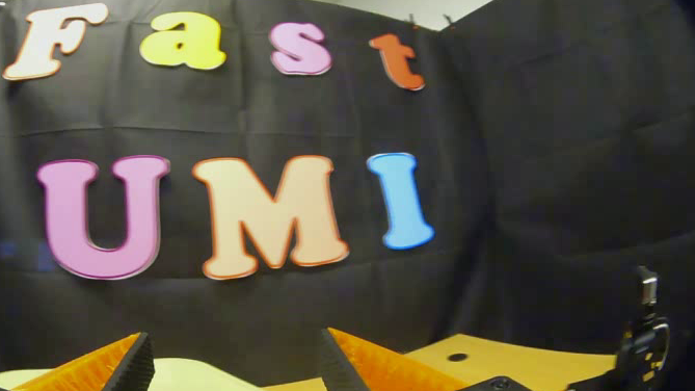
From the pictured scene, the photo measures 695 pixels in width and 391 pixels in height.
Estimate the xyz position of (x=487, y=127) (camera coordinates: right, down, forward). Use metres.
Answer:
(0.486, -0.241, 1.032)

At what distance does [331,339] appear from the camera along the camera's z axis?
130 millimetres

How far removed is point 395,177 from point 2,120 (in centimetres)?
103.5

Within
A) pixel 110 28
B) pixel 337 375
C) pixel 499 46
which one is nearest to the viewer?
pixel 337 375

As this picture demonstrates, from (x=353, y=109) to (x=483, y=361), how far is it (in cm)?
85.8

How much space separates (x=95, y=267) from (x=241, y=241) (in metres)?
0.32

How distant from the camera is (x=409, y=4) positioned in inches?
62.31

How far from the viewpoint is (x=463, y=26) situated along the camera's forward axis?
1.07m

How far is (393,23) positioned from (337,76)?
51.2cm

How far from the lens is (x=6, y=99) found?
17.26 inches

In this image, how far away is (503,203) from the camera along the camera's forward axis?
98.2cm

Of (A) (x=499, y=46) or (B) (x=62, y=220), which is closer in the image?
(B) (x=62, y=220)

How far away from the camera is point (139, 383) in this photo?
0.302 feet

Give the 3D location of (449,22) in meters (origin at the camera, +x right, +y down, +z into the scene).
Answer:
(0.497, -0.790, 1.198)

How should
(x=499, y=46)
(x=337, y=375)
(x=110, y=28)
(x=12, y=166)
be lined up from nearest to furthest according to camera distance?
1. (x=337, y=375)
2. (x=12, y=166)
3. (x=110, y=28)
4. (x=499, y=46)

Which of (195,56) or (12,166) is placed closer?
(12,166)

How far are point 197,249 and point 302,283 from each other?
0.827ft

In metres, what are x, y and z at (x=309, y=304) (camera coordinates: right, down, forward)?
(-0.075, 0.281, 0.726)

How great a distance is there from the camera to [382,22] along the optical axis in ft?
3.76

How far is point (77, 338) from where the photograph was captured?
0.45 m

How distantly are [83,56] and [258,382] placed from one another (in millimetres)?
1011

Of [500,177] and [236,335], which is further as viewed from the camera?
[500,177]

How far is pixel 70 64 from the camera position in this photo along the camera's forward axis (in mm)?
541
